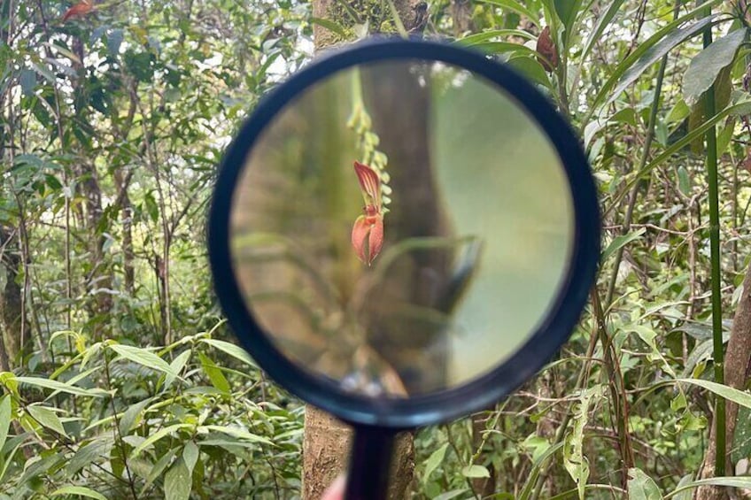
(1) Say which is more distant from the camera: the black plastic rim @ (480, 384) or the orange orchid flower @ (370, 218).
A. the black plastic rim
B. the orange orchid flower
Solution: B.
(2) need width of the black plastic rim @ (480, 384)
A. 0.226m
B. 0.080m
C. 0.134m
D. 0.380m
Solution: B.
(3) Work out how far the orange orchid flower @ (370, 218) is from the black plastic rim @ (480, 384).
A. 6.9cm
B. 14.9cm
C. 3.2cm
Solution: A.
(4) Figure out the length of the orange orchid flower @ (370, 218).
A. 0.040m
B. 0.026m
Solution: B.
